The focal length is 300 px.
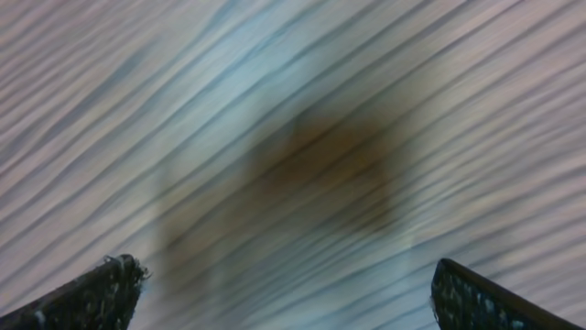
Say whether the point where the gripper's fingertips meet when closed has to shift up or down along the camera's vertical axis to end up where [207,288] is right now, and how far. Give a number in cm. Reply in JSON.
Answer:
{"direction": "down", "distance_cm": 2.0}

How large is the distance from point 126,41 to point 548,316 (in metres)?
0.153

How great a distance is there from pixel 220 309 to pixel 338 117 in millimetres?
98

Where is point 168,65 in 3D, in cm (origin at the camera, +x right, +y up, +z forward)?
(-4.8, 3.9, 11.7)

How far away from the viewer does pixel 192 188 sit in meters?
0.124

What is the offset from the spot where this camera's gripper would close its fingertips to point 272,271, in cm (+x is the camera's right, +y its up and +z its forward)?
(-0.8, -1.2, 3.3)

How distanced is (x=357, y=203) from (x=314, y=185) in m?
0.019

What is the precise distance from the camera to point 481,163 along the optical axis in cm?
11.7

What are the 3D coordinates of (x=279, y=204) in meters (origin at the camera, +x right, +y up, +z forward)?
(-0.004, -0.017, 0.123)

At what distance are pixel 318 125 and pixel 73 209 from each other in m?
0.111

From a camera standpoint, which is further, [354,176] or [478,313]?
[354,176]

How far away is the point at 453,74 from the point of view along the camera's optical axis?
0.113m

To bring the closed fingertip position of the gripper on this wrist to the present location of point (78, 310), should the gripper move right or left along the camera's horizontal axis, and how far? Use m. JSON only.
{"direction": "left", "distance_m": 0.047}

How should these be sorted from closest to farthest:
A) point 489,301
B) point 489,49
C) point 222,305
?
point 489,301 → point 489,49 → point 222,305

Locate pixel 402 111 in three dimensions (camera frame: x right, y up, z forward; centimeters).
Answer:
(4.4, 2.0, 11.5)

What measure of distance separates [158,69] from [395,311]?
0.141 metres

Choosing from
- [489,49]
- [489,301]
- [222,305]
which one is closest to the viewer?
[489,301]

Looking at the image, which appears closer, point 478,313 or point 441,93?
point 478,313

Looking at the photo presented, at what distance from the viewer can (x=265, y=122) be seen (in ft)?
0.389

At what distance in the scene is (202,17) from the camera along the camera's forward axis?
114 mm

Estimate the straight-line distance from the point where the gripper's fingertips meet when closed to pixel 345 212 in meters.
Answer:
0.039

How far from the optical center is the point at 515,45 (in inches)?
4.34

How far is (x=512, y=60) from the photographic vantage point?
0.111 m

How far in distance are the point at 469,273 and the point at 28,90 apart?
6.78 inches

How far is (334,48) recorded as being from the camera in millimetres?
113

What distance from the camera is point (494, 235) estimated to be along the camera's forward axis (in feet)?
0.396

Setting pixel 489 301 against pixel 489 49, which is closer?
pixel 489 301
